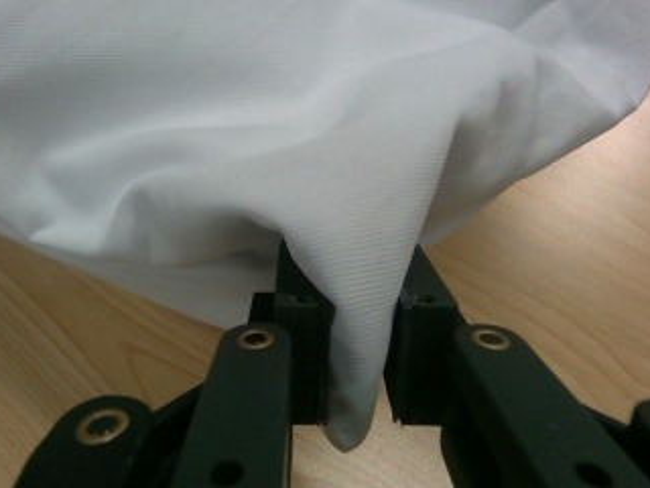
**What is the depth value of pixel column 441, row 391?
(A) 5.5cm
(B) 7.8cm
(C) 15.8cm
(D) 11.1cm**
B

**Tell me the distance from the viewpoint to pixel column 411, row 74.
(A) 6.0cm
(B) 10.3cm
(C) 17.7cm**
B

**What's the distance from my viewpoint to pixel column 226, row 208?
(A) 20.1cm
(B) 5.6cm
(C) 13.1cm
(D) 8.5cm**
D

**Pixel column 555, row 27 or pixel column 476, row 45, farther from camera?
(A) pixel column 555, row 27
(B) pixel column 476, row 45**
A

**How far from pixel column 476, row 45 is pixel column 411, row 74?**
2.3cm

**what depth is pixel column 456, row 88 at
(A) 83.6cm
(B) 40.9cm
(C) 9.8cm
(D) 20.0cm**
C

